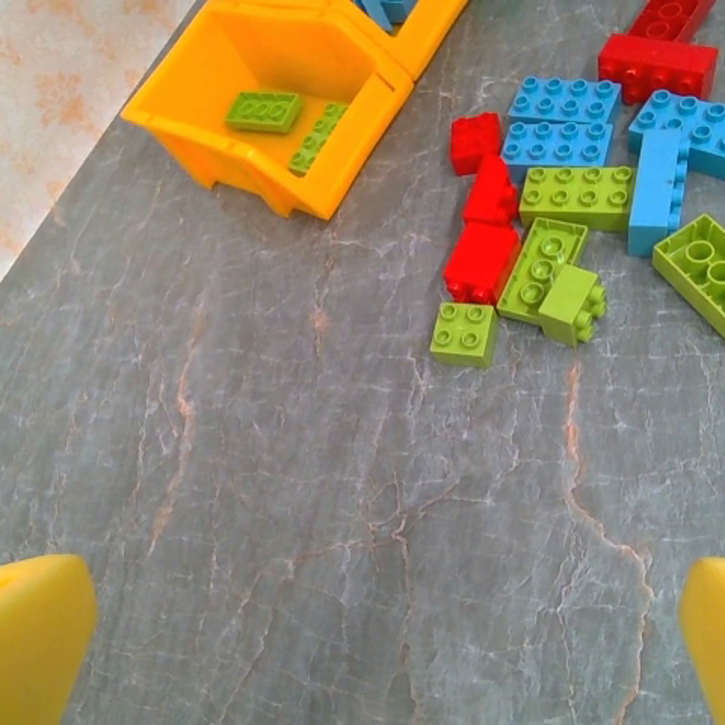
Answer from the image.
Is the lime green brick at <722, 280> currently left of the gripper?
No
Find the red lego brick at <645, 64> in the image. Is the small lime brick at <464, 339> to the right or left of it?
left
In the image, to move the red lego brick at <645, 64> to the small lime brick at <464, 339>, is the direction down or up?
down
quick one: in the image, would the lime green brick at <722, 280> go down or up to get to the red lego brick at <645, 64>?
up
